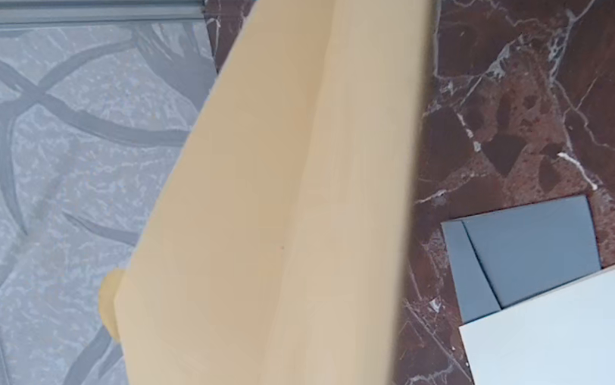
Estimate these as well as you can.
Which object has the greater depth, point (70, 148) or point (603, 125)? point (70, 148)
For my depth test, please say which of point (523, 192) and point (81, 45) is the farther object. point (81, 45)
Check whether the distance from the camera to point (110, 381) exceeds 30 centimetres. yes
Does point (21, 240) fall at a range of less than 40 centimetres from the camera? no
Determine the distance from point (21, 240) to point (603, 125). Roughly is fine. 65 centimetres
